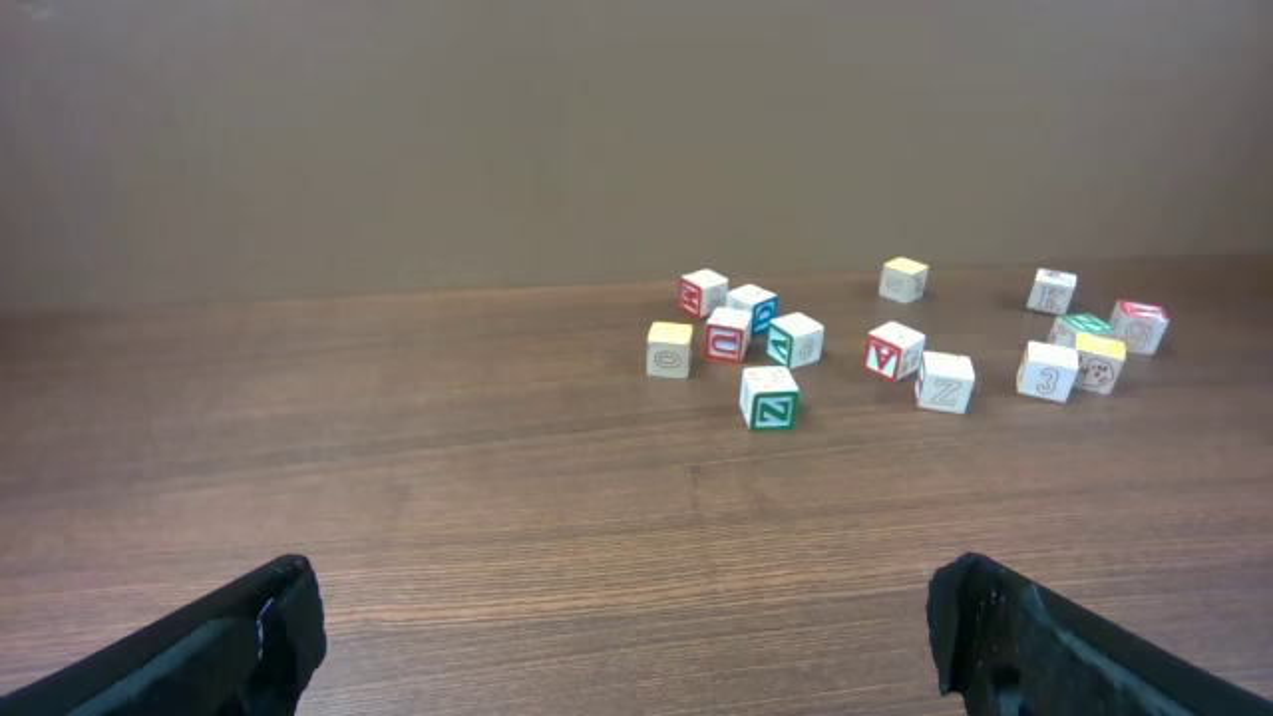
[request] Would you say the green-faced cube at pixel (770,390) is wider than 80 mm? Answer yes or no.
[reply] No
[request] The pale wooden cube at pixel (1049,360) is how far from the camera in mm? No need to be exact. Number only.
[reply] 437
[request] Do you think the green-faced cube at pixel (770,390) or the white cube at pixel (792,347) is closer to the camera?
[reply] green-faced cube
